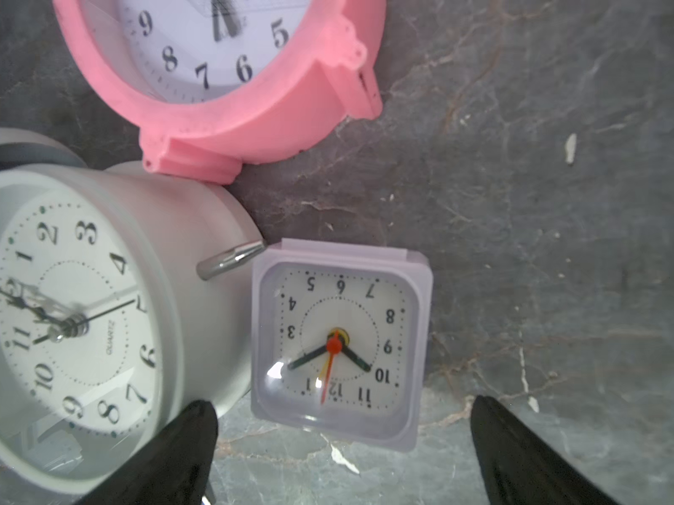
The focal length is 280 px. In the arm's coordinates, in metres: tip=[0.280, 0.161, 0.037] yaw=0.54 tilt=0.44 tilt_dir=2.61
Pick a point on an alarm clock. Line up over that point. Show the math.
Alarm clock: at (257, 51)
Spot straight below the gripper: (349, 399)
Gap right in the picture ≈ -0.030 m
Gap up in the picture ≈ 0.112 m
Picture right, in the arm's axes = (cos(yaw), sin(yaw)) = (cos(0.54), sin(0.54)) = (0.858, 0.514)
Picture up, in the arm's axes = (-sin(yaw), cos(yaw)) = (-0.514, 0.858)
Move = gap right * picture right + gap up * picture up = -0.030 * (0.858, 0.514) + 0.112 * (-0.514, 0.858) = (-0.083, 0.081) m
New position = tip + move = (0.280, 0.161) + (-0.083, 0.081) = (0.197, 0.242) m
Distance to move = sqrt((-0.083)^2 + 0.081^2) = 0.116 m
Already lined up (within 0.02 m)? 0.116 >= 0.02, so no
